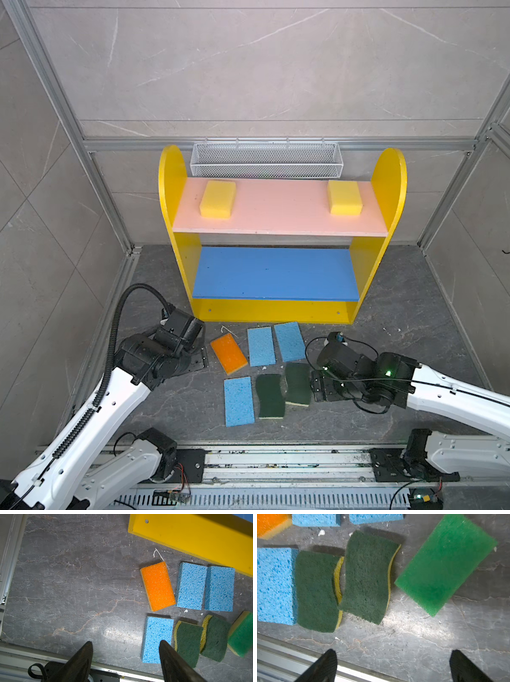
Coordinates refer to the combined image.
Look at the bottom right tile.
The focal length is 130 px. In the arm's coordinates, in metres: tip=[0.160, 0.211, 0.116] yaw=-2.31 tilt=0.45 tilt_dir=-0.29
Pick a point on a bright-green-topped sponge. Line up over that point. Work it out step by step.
Bright-green-topped sponge: at (445, 562)
Going straight down, the gripper lands at: (407, 610)
Gap right in the picture ≈ 0.048 m
Gap up in the picture ≈ 0.064 m
Picture right, in the arm's axes = (cos(yaw), sin(yaw)) = (cos(-2.31), sin(-2.31)) = (-0.674, -0.739)
Picture up, in the arm's axes = (-sin(yaw), cos(yaw)) = (0.739, -0.674)
Move = gap right × picture right + gap up × picture up = 0.048 × (-0.674, -0.739) + 0.064 × (0.739, -0.674) = (0.015, -0.079) m
Target = tip + move = (0.160, 0.211) + (0.015, -0.079) = (0.175, 0.132) m
Length of the move = √(0.015² + (-0.079)²) = 0.080 m
Already lined up (within 0.02 m)? 0.080 ≥ 0.02, so no
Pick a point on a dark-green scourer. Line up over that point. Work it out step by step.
Dark-green scourer: at (368, 577)
Going straight down, the gripper lands at: (407, 610)
Gap right in the picture ≈ -0.052 m
Gap up in the picture ≈ 0.047 m
Picture right, in the arm's axes = (cos(yaw), sin(yaw)) = (cos(-2.31), sin(-2.31)) = (-0.674, -0.739)
Picture up, in the arm's axes = (-sin(yaw), cos(yaw)) = (0.739, -0.674)
Move = gap right × picture right + gap up × picture up = -0.052 × (-0.674, -0.739) + 0.047 × (0.739, -0.674) = (0.070, 0.007) m
Target = tip + move = (0.160, 0.211) + (0.070, 0.007) = (0.230, 0.218) m
Length of the move = √(0.070² + 0.007²) = 0.070 m
Already lined up (within 0.02 m)? 0.070 ≥ 0.02, so no
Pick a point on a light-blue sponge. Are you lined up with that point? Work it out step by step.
Light-blue sponge: at (275, 585)
Going straight down, the gripper lands at: (407, 610)
Gap right in the picture ≈ -0.220 m
Gap up in the picture ≈ 0.032 m
Picture right, in the arm's axes = (cos(yaw), sin(yaw)) = (cos(-2.31), sin(-2.31)) = (-0.674, -0.739)
Picture up, in the arm's axes = (-sin(yaw), cos(yaw)) = (0.739, -0.674)
Move = gap right × picture right + gap up × picture up = -0.220 × (-0.674, -0.739) + 0.032 × (0.739, -0.674) = (0.172, 0.141) m
Target = tip + move = (0.160, 0.211) + (0.172, 0.141) = (0.332, 0.352) m
Length of the move = √(0.172² + 0.141²) = 0.222 m
Lined up (within 0.02 m)? 0.222 ≥ 0.02, so no
